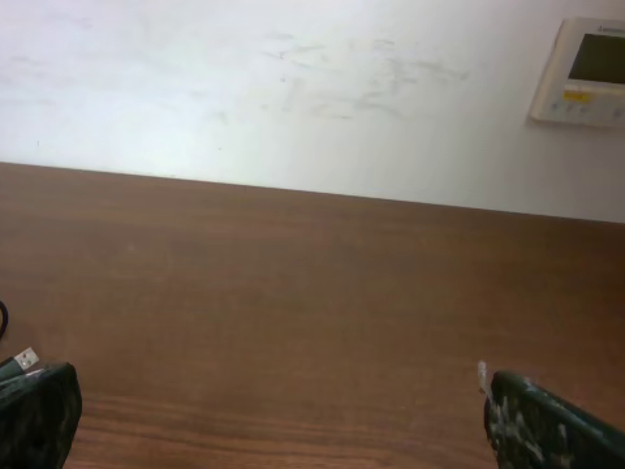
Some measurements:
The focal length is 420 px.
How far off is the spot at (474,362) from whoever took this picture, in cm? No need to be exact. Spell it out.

Thirty-six centimetres

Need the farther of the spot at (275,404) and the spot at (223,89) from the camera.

The spot at (223,89)

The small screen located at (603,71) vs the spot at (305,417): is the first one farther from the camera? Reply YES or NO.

YES

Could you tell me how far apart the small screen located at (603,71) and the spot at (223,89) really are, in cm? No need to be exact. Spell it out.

Fifty centimetres

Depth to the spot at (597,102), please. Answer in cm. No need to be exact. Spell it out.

Fifty-eight centimetres

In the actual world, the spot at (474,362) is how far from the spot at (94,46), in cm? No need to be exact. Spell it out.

Fifty-seven centimetres

